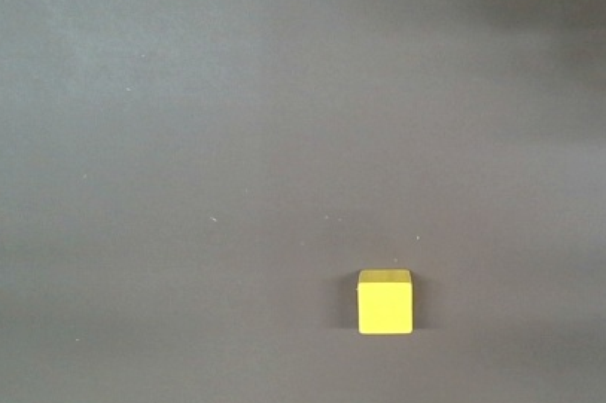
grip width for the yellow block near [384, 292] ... 4.9 cm
